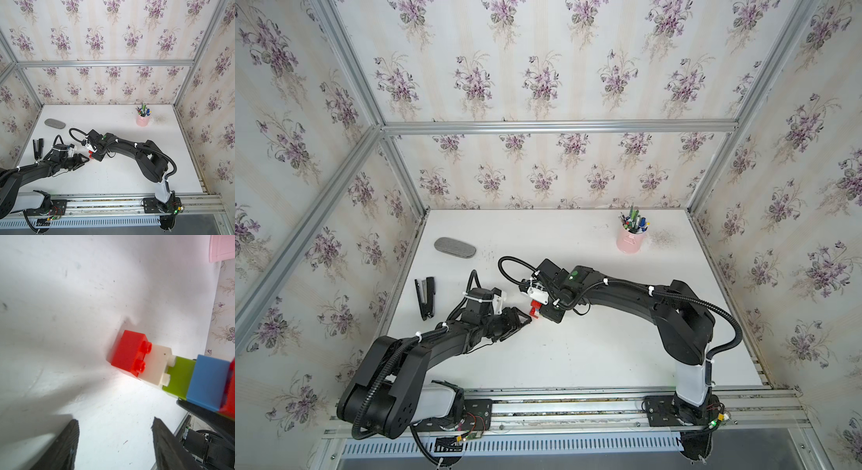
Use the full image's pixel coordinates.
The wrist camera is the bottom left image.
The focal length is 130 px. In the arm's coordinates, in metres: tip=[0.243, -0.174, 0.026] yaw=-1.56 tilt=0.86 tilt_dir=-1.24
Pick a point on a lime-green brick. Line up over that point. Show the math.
Lime-green brick: at (179, 375)
Going straight down, the gripper lands at: (98, 411)
Gap right in the picture ≈ 0.045 m
Gap up in the picture ≈ 0.030 m
Picture right, in the arm's axes = (cos(yaw), sin(yaw)) = (cos(-1.56), sin(-1.56)) = (0.011, -1.000)
Picture up, in the arm's axes = (-sin(yaw), cos(yaw)) = (1.000, 0.011)
Move = gap right * picture right + gap up * picture up = 0.045 * (0.011, -1.000) + 0.030 * (1.000, 0.011) = (0.030, -0.045) m
Goal = tip + move = (0.243, -0.174) + (0.030, -0.045) = (0.273, -0.219) m
Distance to move = sqrt(0.030^2 + (-0.045)^2) = 0.054 m
Already lined up (within 0.02 m)? 0.054 >= 0.02, so no
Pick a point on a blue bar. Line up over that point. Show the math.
Blue bar: at (209, 381)
Going straight down, the gripper lands at: (98, 411)
Gap right in the picture ≈ 0.043 m
Gap up in the picture ≈ 0.031 m
Picture right, in the arm's axes = (cos(yaw), sin(yaw)) = (cos(-1.56), sin(-1.56)) = (0.011, -1.000)
Picture up, in the arm's axes = (-sin(yaw), cos(yaw)) = (1.000, 0.011)
Move = gap right * picture right + gap up * picture up = 0.043 * (0.011, -1.000) + 0.031 * (1.000, 0.011) = (0.031, -0.043) m
Goal = tip + move = (0.243, -0.174) + (0.031, -0.043) = (0.274, -0.217) m
Distance to move = sqrt(0.031^2 + (-0.043)^2) = 0.053 m
Already lined up (within 0.02 m)? 0.053 >= 0.02, so no
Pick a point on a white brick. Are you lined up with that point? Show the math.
White brick: at (154, 365)
Going straight down, the gripper lands at: (98, 411)
Gap right in the picture ≈ 0.035 m
Gap up in the picture ≈ 0.036 m
Picture right, in the arm's axes = (cos(yaw), sin(yaw)) = (cos(-1.56), sin(-1.56)) = (0.011, -1.000)
Picture up, in the arm's axes = (-sin(yaw), cos(yaw)) = (1.000, 0.011)
Move = gap right * picture right + gap up * picture up = 0.035 * (0.011, -1.000) + 0.036 * (1.000, 0.011) = (0.036, -0.035) m
Goal = tip + move = (0.243, -0.174) + (0.036, -0.035) = (0.279, -0.209) m
Distance to move = sqrt(0.036^2 + (-0.035)^2) = 0.050 m
Lined up (within 0.02 m)? 0.050 >= 0.02, so no
